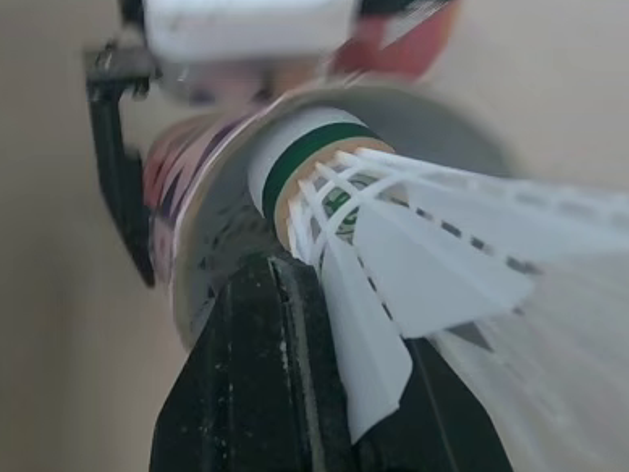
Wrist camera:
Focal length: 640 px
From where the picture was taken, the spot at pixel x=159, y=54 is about 5.7 in away.
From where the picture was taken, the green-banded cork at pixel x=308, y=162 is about 4.7 in away.
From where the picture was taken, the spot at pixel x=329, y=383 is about 2.5 in away.
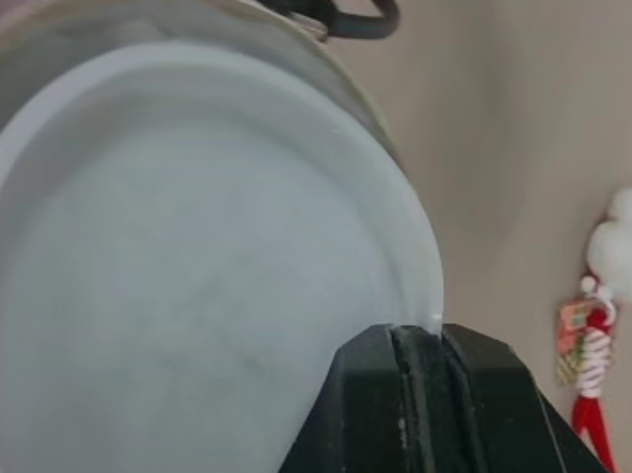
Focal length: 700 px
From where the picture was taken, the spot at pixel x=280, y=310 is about 4.1 in away.
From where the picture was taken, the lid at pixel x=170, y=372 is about 3.8 in away.
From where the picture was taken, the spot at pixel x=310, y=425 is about 2.9 in away.
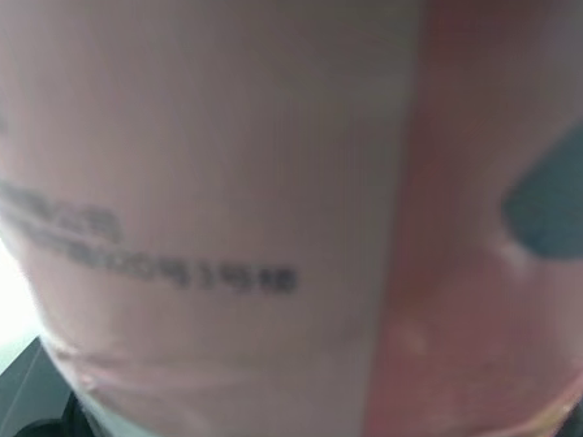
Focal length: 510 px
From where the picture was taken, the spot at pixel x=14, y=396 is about 2.3 in away.
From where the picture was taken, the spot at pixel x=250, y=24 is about 1.6 in away.
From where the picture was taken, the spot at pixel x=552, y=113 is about 1.8 in away.
